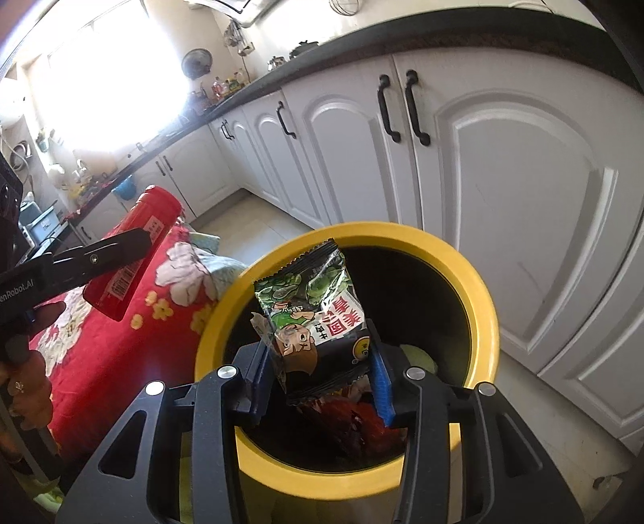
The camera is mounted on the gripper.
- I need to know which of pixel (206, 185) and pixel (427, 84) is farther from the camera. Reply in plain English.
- Pixel (206, 185), it's more distant.
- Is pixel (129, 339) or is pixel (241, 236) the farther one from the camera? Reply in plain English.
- Looks like pixel (241, 236).
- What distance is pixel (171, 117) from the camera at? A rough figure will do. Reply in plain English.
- 1593 millimeters or so.
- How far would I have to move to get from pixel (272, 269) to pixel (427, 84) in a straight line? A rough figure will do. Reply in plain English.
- They're about 338 millimeters apart.
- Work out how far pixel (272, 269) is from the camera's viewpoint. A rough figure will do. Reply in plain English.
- 288 millimeters from the camera.
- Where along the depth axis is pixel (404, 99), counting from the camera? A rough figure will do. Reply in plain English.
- It's 312 millimeters away.
